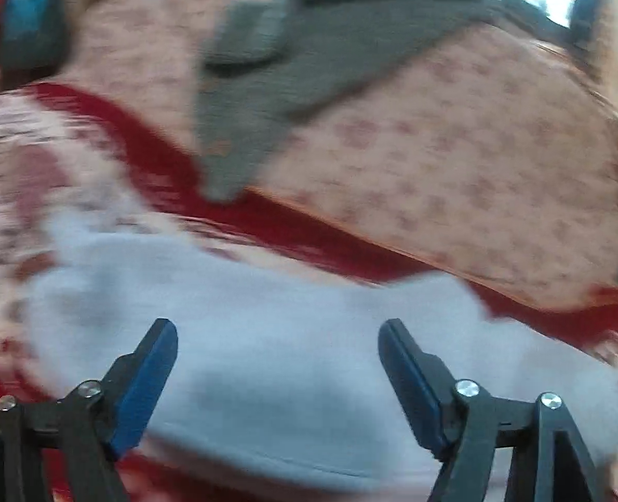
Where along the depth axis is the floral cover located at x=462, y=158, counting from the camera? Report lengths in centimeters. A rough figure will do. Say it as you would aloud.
Fifty-one centimetres.

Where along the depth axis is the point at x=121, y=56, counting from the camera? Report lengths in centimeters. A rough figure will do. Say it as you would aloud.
Forty-nine centimetres.

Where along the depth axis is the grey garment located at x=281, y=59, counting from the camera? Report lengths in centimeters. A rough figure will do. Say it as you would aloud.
Forty-six centimetres.

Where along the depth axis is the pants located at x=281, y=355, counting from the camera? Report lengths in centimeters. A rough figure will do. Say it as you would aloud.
Twenty-four centimetres.

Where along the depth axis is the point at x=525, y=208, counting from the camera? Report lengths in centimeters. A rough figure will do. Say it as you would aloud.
Fifty-three centimetres.

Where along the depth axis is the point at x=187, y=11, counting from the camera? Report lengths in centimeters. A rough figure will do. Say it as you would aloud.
Forty-eight centimetres.

